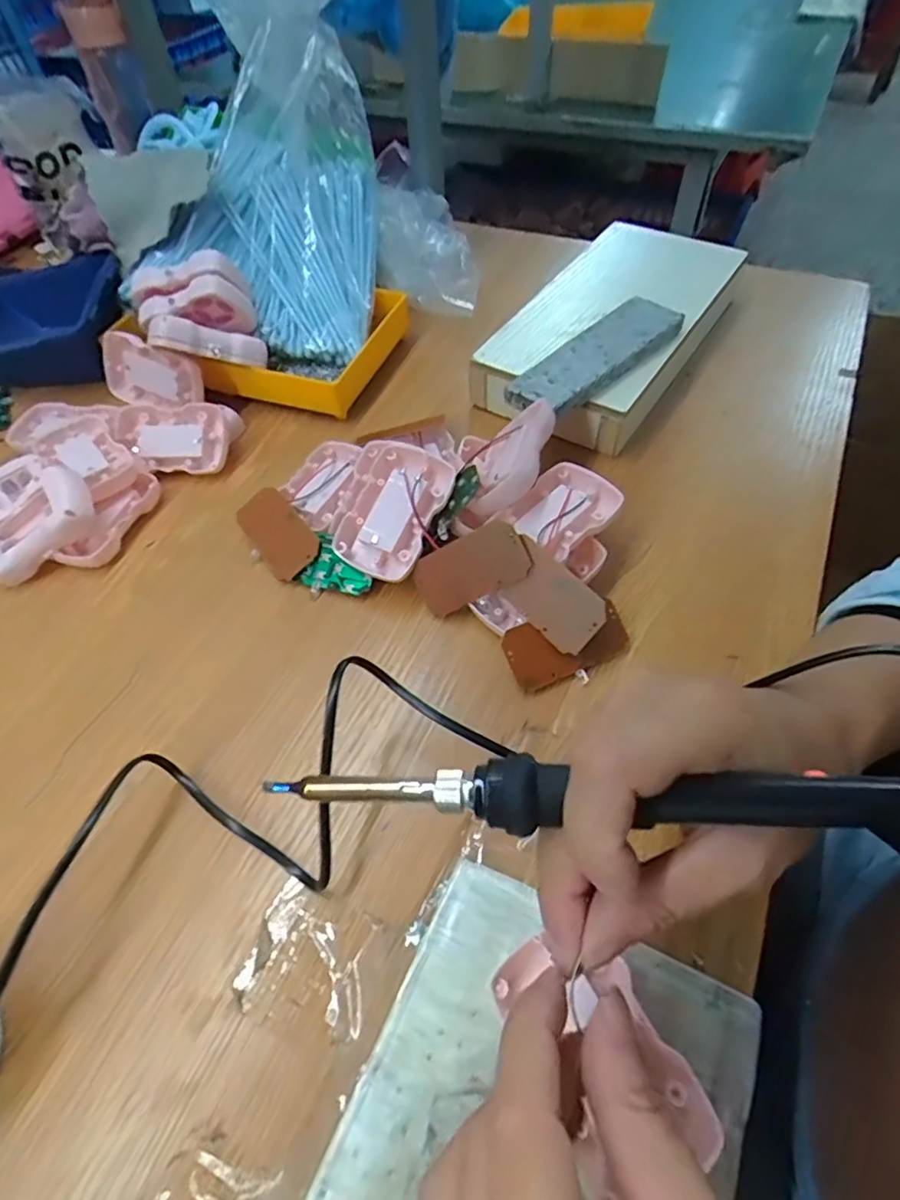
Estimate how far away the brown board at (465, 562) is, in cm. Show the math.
Opposite edges: (420, 595), (523, 541)
Physical size ~ 7.1 cm
Apparent size = sqrt((523 - 420)**2 + (595 - 541)**2) = 116 px
Focal length ~ 580 px
Depth = focal length * physical size / apparent size = 580 * 7.1 / 116 = 35.5 cm
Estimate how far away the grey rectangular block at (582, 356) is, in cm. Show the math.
Opposite edges: (522, 409), (669, 309)
Physical size ~ 13.3 cm
Apparent size = sqrt((669 - 522)**2 + (409 - 309)**2) = 178 px
Depth = focal length * physical size / apparent size = 580 * 13.3 / 178 = 43.3 cm
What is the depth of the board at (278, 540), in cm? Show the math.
Opposite edges: (251, 497), (304, 568)
Physical size ~ 6.1 cm
Apparent size = sqrt((304 - 251)**2 + (568 - 497)**2) = 89 px
Depth = focal length * physical size / apparent size = 580 * 6.1 / 89 = 39.8 cm
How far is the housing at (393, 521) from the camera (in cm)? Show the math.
Opposite edges: (420, 447), (359, 570)
Physical size ~ 9.0 cm
Apparent size = sqrt((420 - 359)**2 + (570 - 447)**2) = 137 px
Depth = focal length * physical size / apparent size = 580 * 9.0 / 137 = 38.1 cm
